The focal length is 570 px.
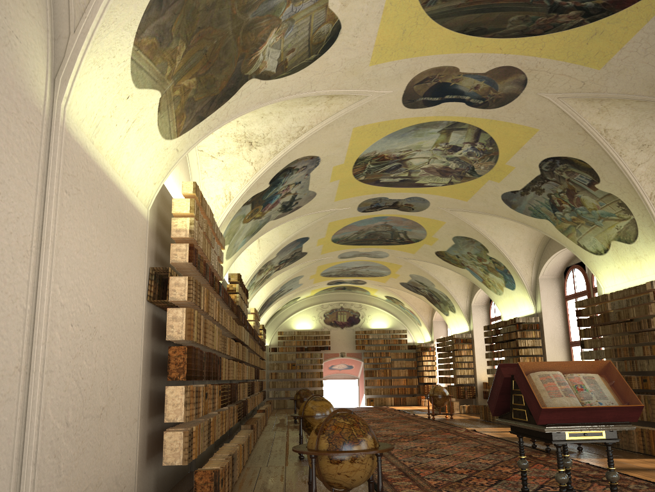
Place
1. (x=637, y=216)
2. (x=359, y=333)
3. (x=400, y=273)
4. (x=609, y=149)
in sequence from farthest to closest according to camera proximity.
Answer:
1. (x=359, y=333)
2. (x=400, y=273)
3. (x=637, y=216)
4. (x=609, y=149)

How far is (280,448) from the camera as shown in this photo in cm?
1528

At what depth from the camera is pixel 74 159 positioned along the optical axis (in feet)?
17.3

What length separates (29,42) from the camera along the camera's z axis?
180 inches

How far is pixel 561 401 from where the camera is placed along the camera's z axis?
6713 millimetres

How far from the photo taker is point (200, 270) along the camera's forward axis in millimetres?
9172

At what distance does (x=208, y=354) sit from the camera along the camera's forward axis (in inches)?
390

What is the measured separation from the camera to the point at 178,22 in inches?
243

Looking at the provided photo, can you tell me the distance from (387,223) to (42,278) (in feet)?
57.6

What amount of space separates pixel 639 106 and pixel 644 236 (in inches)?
156

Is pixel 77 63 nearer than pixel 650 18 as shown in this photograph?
Yes

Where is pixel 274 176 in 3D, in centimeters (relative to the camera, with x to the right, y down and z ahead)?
(-122, -159, 1306)

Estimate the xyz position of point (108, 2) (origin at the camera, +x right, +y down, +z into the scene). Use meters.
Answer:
(-1.92, -2.13, 5.01)

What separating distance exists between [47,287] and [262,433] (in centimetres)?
1596

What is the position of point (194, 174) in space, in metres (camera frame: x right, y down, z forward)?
(-2.84, -1.52, 12.14)

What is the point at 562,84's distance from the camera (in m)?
11.1

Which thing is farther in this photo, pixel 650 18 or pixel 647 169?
pixel 647 169

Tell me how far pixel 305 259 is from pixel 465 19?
1656 centimetres

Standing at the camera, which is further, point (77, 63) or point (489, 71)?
point (489, 71)

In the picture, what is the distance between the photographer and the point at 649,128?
12.0 meters

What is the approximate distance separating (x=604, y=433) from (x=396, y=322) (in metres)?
31.4

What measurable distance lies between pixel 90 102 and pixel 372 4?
464 cm

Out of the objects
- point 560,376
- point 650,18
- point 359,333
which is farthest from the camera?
point 359,333
